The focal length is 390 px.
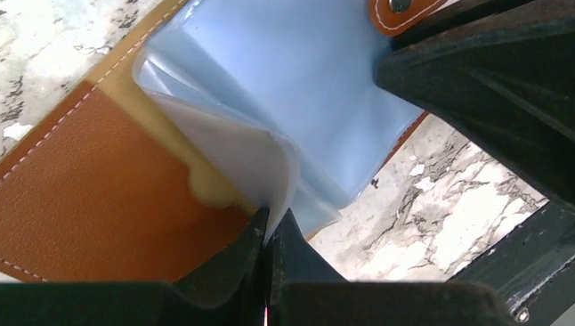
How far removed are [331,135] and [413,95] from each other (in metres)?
0.032

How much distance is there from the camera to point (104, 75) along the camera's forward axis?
11.2 cm

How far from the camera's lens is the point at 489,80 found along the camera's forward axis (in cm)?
11.2

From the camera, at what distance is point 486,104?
4.75 inches

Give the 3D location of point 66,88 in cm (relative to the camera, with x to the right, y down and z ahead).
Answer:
(-6.3, -2.1, 11.0)

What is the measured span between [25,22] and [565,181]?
0.158 m

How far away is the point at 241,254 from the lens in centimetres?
9.4

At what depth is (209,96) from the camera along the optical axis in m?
0.119

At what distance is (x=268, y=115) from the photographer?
0.412 feet

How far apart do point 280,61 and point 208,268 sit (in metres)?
0.068

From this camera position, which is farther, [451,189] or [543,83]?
[451,189]

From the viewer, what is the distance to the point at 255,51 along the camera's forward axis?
11.8cm

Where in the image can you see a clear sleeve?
[221,144]

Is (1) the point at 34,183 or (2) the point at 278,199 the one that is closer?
(1) the point at 34,183

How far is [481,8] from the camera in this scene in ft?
0.382

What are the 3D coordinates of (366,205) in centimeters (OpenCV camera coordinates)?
(3.6, 1.9, 17.6)

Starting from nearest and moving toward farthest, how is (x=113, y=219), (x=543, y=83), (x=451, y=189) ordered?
(x=543, y=83) < (x=113, y=219) < (x=451, y=189)
